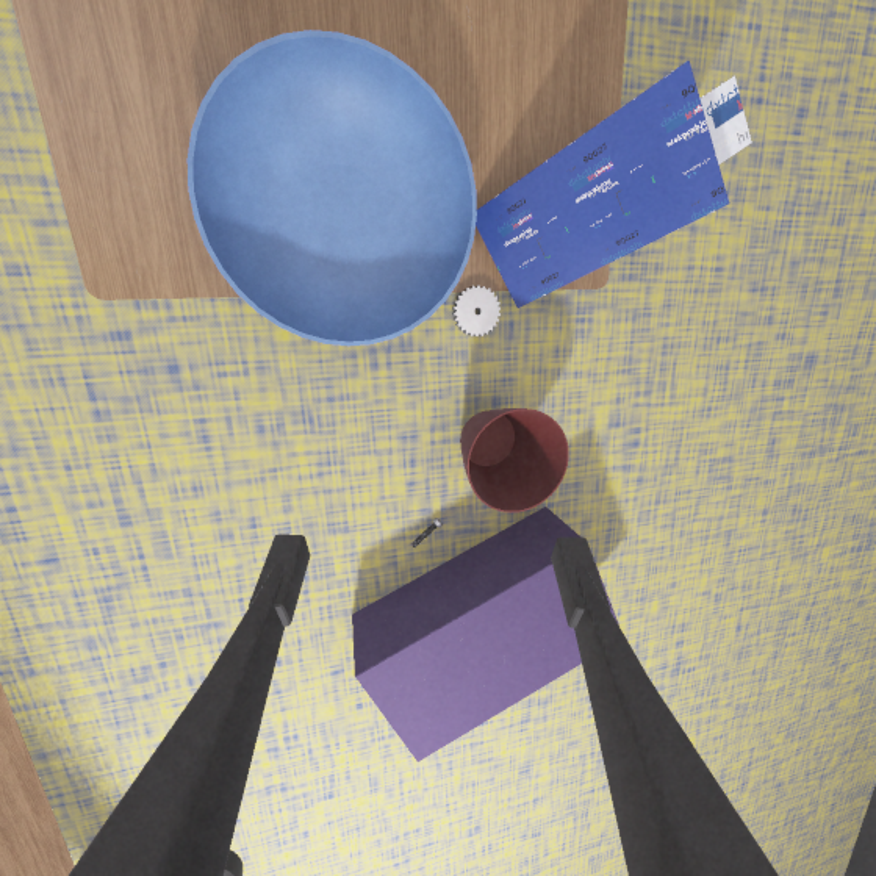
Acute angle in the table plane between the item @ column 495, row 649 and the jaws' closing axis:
26°
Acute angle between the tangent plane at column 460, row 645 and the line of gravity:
90°
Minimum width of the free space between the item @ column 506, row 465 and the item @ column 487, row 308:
6.3 centimeters
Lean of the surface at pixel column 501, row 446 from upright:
89°
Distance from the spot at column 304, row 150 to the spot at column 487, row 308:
17.3 centimeters
